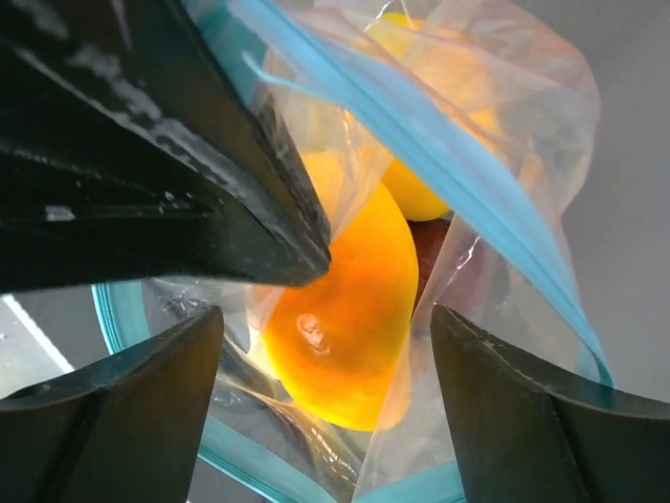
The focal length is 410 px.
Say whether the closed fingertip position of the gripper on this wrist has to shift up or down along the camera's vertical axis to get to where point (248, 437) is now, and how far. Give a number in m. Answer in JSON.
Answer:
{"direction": "down", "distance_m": 0.116}

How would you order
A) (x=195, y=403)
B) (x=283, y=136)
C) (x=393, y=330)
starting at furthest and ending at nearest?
(x=393, y=330) → (x=195, y=403) → (x=283, y=136)

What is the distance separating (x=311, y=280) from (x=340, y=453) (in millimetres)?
244

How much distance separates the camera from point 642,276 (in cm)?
21.8

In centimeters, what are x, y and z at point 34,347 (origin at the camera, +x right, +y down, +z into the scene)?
(-27.3, 8.4, 36.7)

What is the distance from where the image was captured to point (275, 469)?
0.302m

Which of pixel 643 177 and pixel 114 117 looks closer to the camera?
pixel 114 117

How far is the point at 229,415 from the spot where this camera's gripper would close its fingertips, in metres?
0.198

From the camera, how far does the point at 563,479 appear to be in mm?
65

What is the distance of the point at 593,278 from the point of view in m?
0.226

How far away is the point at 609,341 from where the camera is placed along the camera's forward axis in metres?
0.228

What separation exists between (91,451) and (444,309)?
10.2cm

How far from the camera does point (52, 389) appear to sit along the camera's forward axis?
2.86 inches

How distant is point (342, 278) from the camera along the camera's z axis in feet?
0.454

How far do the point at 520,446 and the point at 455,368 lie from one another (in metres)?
0.039

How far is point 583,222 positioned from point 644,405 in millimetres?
185

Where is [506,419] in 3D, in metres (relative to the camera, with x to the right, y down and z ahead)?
(0.036, 0.034, 0.085)

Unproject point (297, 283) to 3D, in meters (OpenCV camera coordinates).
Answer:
(-0.008, 0.006, 0.087)

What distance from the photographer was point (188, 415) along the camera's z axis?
11.3 cm

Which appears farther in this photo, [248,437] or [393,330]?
[248,437]

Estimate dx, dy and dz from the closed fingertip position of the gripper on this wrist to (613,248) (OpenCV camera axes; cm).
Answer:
(15.5, -2.3, 7.1)

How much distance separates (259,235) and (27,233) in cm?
3.4

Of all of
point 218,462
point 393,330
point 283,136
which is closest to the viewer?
point 283,136

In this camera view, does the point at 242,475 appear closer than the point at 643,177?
No

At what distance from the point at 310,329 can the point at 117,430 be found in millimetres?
73

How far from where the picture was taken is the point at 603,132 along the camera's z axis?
0.213m

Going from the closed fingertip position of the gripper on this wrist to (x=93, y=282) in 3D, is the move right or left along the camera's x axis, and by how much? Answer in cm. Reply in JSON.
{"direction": "left", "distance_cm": 3.6}
